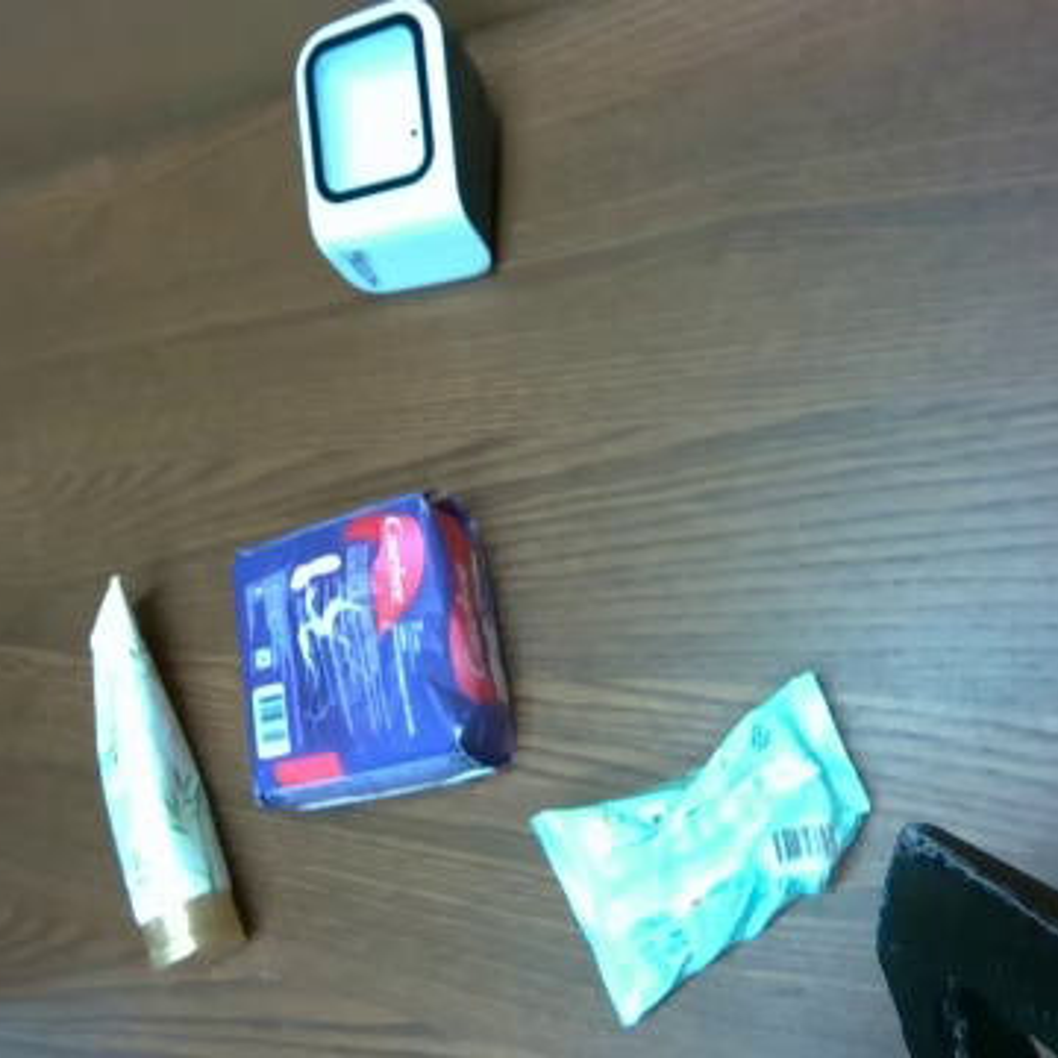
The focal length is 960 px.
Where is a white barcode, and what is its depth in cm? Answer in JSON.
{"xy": [268, 700], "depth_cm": 45.8}
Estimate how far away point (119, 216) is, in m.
0.698
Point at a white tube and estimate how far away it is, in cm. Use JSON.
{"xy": [177, 883], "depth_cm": 47.8}
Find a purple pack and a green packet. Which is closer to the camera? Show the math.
Purple pack: pixel (380, 718), depth ≈ 42.2 cm
Green packet: pixel (689, 856), depth ≈ 37.5 cm
Compare the depths: 37.5 < 42.2
Closer to the camera: green packet
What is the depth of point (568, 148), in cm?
51.0
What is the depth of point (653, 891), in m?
0.378
